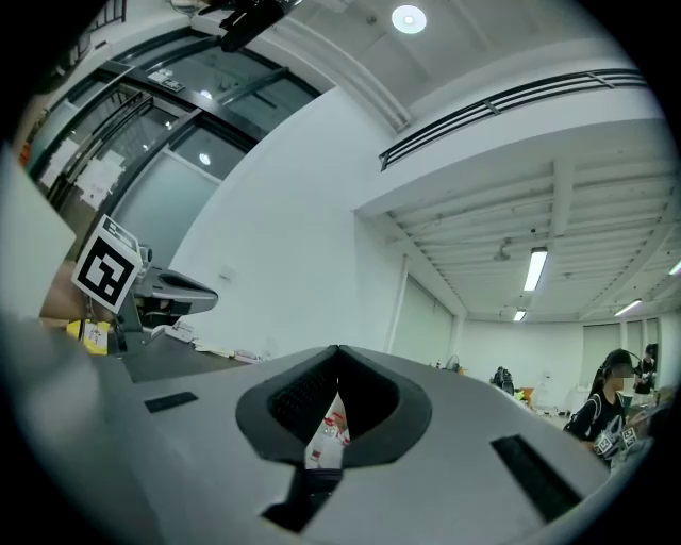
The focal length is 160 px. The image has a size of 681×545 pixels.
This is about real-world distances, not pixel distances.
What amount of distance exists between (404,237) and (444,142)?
1.33 metres

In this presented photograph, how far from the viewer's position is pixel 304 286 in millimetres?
1329

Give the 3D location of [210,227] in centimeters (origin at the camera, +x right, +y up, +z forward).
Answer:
(-90.9, 29.4, 91.1)

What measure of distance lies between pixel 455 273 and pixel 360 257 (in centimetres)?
221.4

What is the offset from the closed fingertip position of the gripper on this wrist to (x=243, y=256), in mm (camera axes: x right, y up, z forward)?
(-699, 152, 942)

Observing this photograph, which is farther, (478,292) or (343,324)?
(478,292)

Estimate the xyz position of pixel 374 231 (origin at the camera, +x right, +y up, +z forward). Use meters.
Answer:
(0.405, 0.473, 1.933)

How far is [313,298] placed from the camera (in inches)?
53.95

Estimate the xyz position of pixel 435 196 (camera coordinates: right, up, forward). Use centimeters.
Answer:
(101.1, 78.5, 148.5)

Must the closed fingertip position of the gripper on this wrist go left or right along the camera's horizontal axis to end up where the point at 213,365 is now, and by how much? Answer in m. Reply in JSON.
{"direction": "left", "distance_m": 0.488}

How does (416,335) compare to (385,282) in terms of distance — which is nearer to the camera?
(385,282)

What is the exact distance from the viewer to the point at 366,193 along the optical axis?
1681 mm

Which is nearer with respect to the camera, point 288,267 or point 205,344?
point 205,344

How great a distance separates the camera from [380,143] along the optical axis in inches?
89.59

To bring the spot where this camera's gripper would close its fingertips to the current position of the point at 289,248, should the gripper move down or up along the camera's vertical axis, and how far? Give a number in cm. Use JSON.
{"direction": "up", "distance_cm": 22.6}

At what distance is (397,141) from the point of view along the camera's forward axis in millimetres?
2403

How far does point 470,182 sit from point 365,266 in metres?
1.29

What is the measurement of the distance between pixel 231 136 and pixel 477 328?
275.66 inches

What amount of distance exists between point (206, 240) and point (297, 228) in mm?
704

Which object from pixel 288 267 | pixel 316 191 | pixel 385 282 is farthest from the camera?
pixel 385 282

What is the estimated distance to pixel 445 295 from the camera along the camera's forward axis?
3281 mm

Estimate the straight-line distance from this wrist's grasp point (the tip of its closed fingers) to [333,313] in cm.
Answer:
142.8

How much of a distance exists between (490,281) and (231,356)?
152.61 inches

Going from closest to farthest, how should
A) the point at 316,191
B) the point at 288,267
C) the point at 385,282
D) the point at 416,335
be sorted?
the point at 288,267 → the point at 316,191 → the point at 385,282 → the point at 416,335

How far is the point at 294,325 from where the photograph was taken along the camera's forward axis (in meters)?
1.25

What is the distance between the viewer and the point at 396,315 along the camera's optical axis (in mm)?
2059

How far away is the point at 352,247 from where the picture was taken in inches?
66.50
